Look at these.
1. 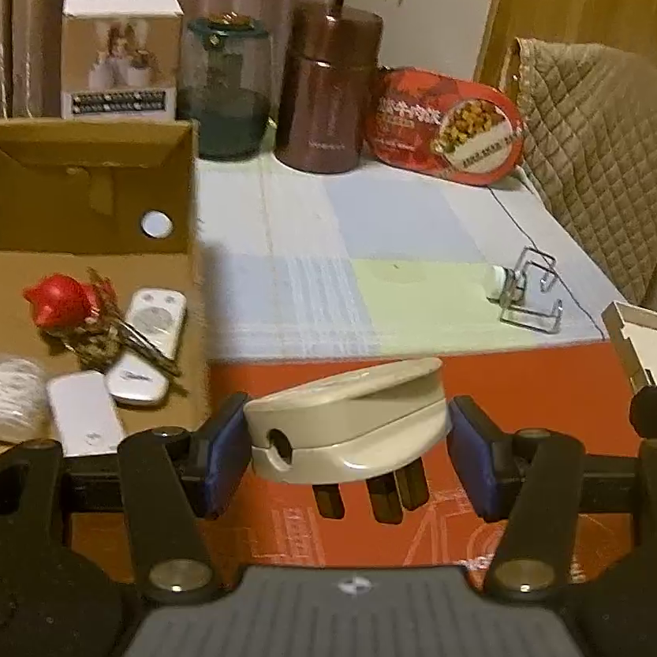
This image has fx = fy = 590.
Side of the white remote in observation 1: left.
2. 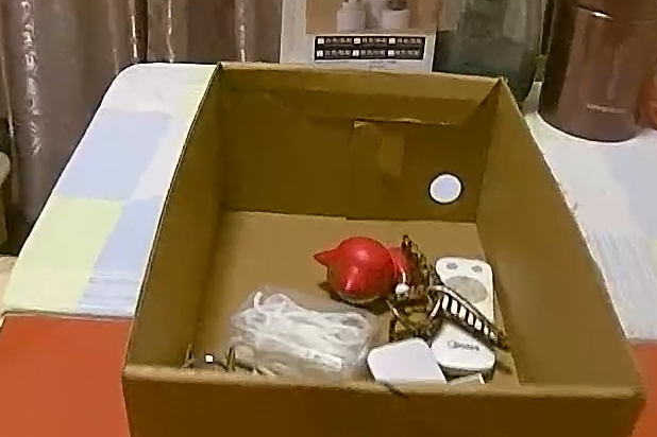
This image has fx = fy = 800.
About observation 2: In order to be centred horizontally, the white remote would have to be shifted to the left.
